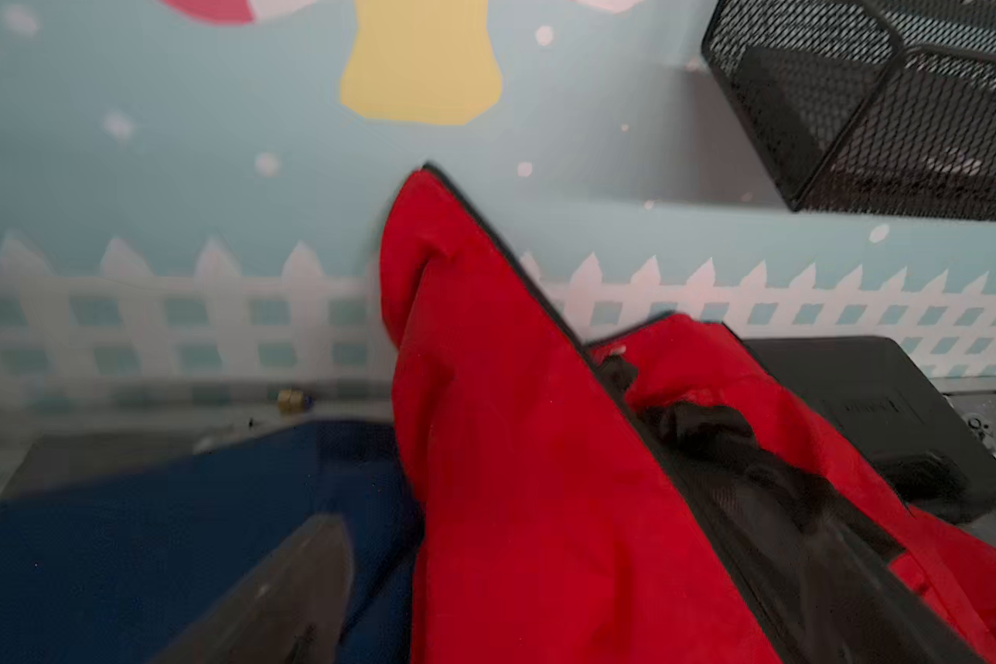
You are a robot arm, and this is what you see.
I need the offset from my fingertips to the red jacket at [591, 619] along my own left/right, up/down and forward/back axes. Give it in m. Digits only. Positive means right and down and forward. [0.011, 0.191, 0.098]
